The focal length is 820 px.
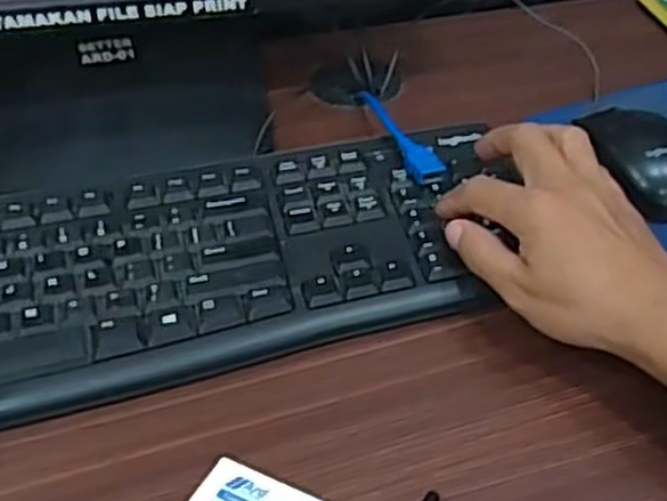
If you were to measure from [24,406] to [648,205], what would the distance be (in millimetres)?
354

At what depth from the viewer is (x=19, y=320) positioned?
0.438 meters

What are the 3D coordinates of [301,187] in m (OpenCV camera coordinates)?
(-0.015, -0.037, 0.498)

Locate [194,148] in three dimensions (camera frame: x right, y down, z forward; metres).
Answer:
(-0.082, -0.064, 0.538)

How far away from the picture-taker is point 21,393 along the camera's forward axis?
41.5 cm

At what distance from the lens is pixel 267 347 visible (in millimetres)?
431

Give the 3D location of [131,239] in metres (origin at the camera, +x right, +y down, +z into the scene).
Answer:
(-0.104, -0.007, 0.475)

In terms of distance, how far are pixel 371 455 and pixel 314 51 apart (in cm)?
38.5

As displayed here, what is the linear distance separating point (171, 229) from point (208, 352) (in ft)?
0.280

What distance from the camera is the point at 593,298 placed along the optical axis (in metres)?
0.363

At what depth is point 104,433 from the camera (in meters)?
0.408

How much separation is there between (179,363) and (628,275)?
22.0cm

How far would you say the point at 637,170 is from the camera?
0.489m

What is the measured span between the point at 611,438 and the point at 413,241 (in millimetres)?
153

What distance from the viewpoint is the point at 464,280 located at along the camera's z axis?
0.436m

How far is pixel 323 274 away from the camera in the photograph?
0.446m

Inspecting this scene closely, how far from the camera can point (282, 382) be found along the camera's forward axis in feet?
1.368

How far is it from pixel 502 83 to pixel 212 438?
1.134 ft
